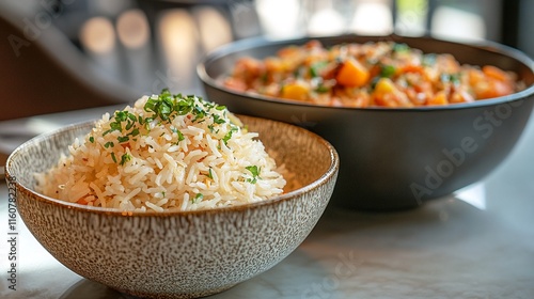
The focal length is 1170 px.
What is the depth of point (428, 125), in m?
0.61
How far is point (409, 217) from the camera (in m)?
0.65
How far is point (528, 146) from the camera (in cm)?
76.7
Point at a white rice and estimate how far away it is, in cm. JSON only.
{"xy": [165, 161], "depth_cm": 53.4}
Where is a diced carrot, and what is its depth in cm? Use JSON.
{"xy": [352, 74], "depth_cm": 67.3}
